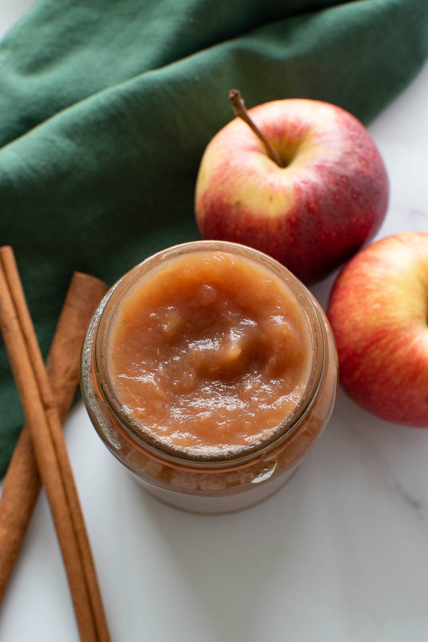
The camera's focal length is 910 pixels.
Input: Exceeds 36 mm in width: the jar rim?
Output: Yep.
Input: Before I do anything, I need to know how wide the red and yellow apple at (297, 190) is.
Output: That'd be about 73 mm.
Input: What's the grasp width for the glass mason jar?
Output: Close to 88 mm.
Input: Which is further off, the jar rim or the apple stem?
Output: My answer is the apple stem.
